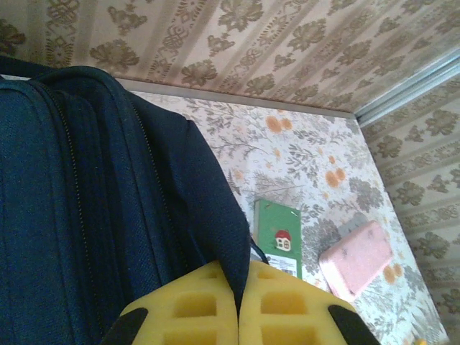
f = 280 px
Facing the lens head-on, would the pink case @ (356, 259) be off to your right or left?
Left

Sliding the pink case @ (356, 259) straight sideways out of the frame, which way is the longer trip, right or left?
Left

